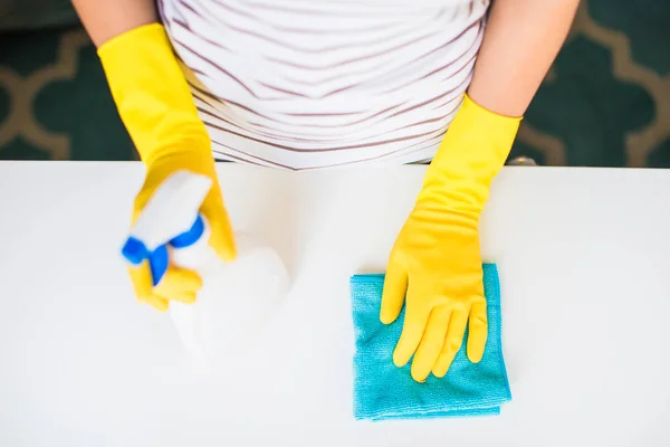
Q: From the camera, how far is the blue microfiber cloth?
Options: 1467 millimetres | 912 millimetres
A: 912 millimetres
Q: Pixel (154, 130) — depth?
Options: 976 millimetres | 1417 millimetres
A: 976 millimetres
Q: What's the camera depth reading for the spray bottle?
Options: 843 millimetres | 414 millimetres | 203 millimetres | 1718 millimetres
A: 843 millimetres
